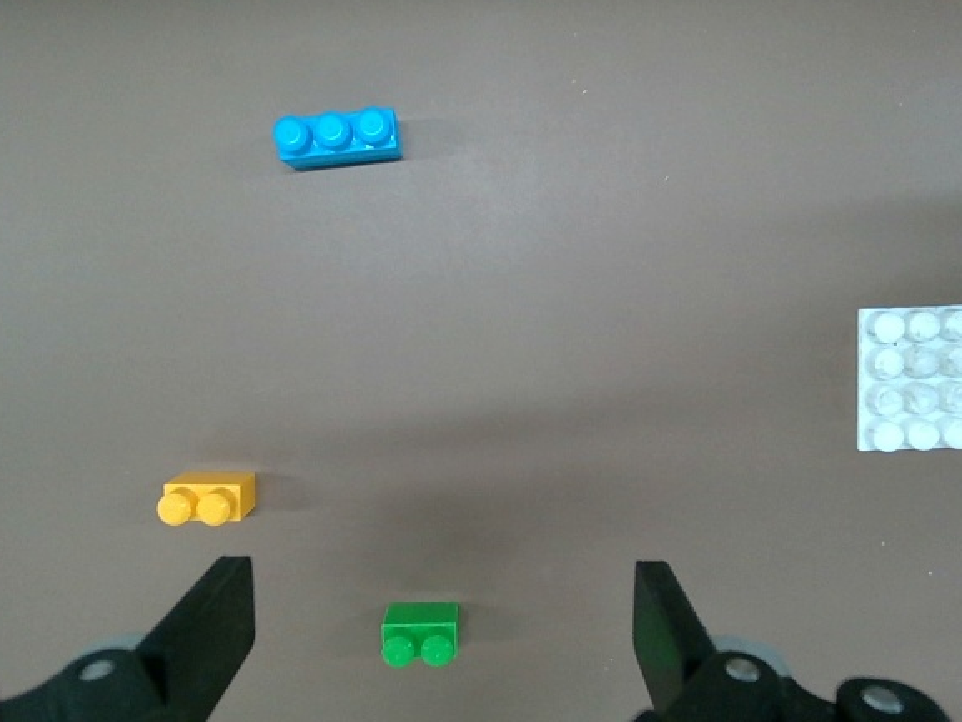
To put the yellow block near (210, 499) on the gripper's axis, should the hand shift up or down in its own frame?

To aim directly at the yellow block near (210, 499), the end effector must shift, in its own frame, down.

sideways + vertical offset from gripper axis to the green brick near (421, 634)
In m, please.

Shift 0.045 m to the left and 0.222 m down.

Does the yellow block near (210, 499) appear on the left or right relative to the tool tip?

Left, I think.

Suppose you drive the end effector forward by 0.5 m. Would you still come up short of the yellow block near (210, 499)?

no

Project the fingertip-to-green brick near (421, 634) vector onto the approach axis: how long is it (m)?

0.350 m ahead.

